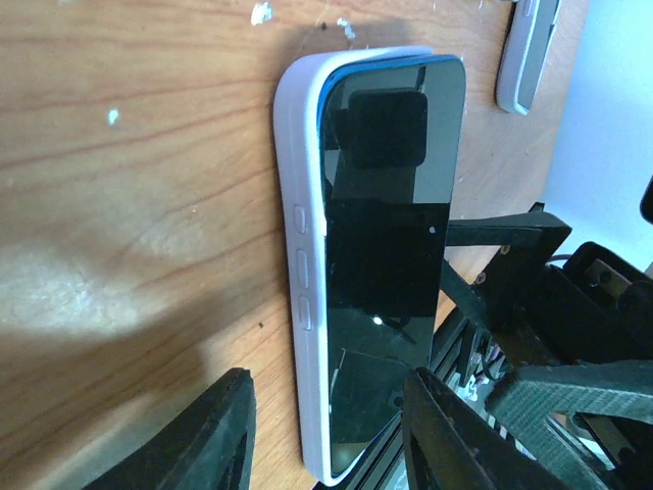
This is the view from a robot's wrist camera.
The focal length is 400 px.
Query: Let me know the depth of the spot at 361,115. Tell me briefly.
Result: About 95mm from the camera.
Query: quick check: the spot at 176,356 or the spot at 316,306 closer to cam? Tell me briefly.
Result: The spot at 176,356, by the look of it.
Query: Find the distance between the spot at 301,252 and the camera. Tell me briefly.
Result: Around 102mm.
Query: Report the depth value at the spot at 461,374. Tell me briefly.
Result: Depth: 356mm.
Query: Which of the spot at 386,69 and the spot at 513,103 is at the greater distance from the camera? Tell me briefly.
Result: Probably the spot at 513,103.
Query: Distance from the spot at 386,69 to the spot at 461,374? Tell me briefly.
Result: Approximately 323mm.
